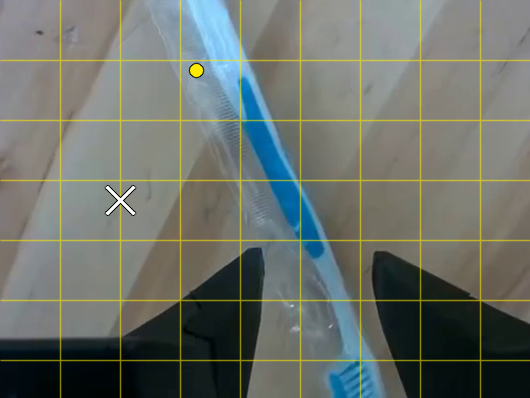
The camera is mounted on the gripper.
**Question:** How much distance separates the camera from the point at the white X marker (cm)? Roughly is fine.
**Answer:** 13 cm

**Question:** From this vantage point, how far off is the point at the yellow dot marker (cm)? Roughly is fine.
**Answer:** 12 cm

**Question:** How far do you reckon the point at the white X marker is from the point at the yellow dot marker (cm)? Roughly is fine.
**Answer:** 5 cm

